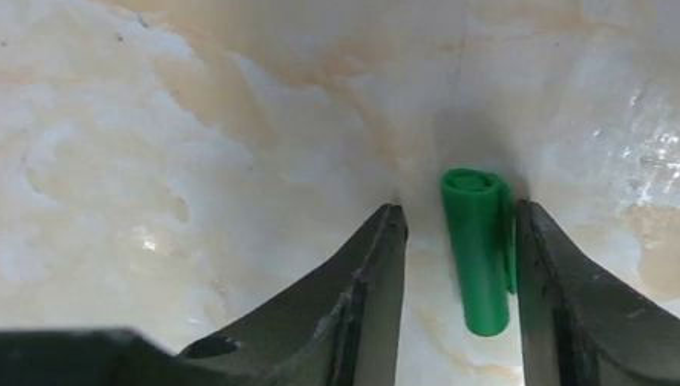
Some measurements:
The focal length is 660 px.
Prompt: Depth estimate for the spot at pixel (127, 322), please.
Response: approx. 18.5 cm

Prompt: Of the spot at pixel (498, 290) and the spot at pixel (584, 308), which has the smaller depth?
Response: the spot at pixel (584, 308)

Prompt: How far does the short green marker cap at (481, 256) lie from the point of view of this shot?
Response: approx. 14.9 cm

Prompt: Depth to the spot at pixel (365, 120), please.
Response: approx. 14.2 cm

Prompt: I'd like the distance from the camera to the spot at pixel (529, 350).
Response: approx. 11.7 cm

